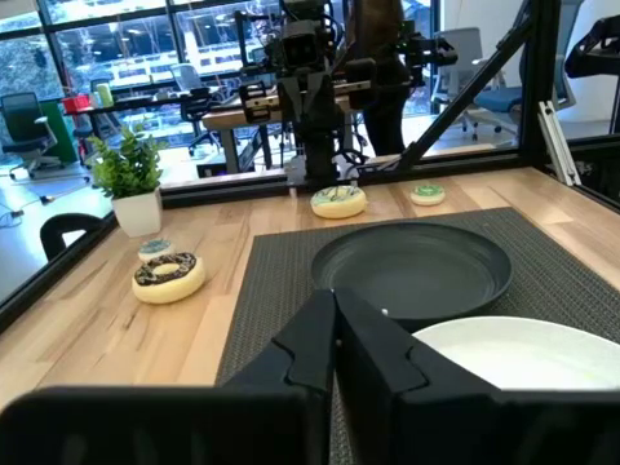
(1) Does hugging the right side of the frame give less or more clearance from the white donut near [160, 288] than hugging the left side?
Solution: more
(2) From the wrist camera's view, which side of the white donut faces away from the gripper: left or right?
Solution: left
